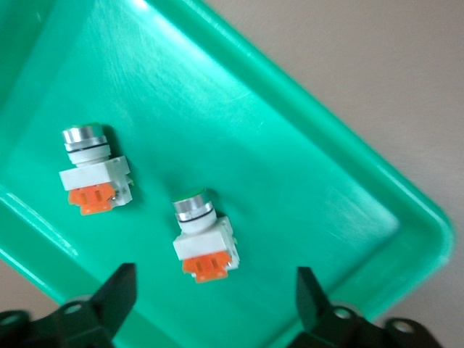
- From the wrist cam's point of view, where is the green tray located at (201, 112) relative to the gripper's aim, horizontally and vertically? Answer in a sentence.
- The in-plane displacement between the gripper axis and the green tray amounts to 1.3 centimetres to the left and 10.5 centimetres up.
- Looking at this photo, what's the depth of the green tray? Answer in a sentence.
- The green tray lies at roughly 20.1 centimetres from the camera.
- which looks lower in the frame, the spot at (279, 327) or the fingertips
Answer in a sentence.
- The spot at (279, 327) is lower in the frame.
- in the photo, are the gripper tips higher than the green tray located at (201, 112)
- No.
